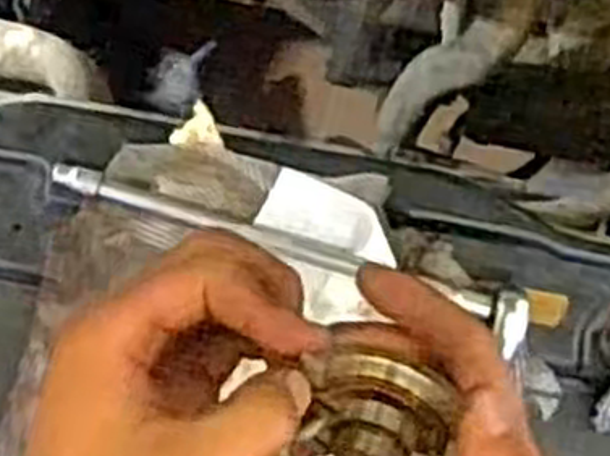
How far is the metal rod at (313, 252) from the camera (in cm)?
68.6
